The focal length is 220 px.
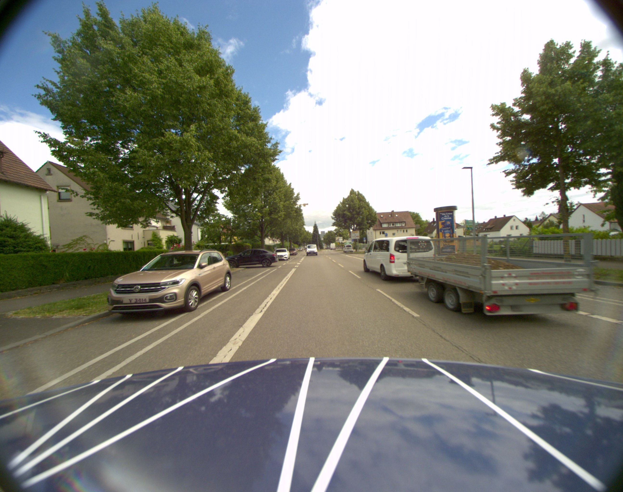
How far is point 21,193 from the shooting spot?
1559 centimetres

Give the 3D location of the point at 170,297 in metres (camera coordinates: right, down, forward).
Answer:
(-3.22, 1.10, 4.94)

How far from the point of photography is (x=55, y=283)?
28.2 ft

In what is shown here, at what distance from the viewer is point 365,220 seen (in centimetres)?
4117

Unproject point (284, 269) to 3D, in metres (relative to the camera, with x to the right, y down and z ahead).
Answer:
(-2.12, 1.59, 16.49)

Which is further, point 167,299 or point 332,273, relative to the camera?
point 332,273

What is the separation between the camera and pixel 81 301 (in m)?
7.23

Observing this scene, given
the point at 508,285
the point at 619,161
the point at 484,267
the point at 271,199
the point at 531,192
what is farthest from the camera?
the point at 271,199

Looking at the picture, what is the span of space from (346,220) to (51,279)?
38716 mm

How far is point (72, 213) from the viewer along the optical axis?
75.3ft

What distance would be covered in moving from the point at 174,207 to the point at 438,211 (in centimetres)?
1882

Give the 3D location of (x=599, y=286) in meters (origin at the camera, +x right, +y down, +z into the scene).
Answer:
(4.78, 0.64, 3.65)

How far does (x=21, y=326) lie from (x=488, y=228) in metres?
102

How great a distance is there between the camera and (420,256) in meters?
7.05

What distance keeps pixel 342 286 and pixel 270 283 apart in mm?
3471

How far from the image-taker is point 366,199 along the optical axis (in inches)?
1698

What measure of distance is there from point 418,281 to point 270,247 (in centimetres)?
4377

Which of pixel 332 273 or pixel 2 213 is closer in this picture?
pixel 332 273

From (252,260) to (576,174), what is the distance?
60.6 feet

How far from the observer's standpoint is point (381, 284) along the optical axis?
9081 mm

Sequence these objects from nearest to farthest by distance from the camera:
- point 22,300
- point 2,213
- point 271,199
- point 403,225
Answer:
point 22,300, point 2,213, point 271,199, point 403,225

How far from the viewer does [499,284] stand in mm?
3488
